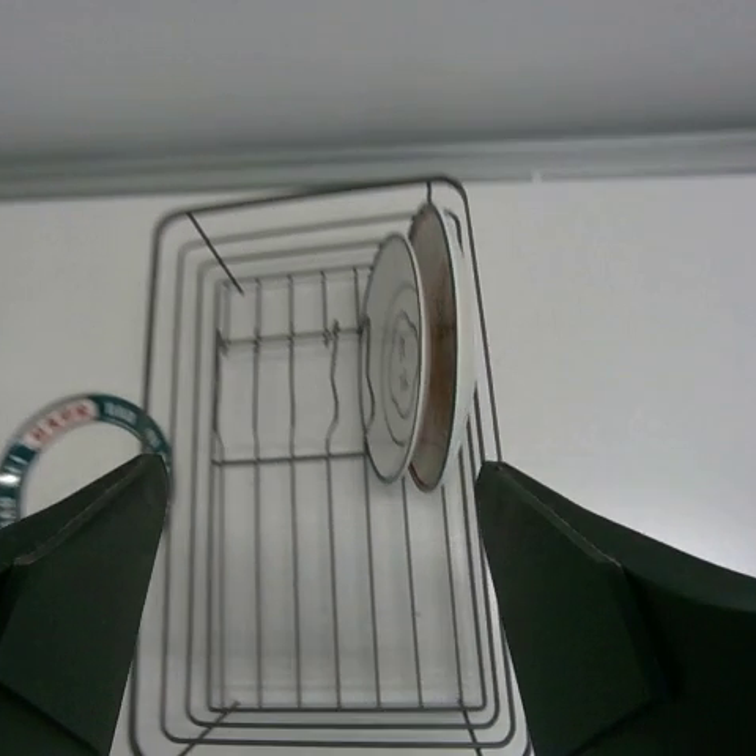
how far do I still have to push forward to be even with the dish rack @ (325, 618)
10.2 cm
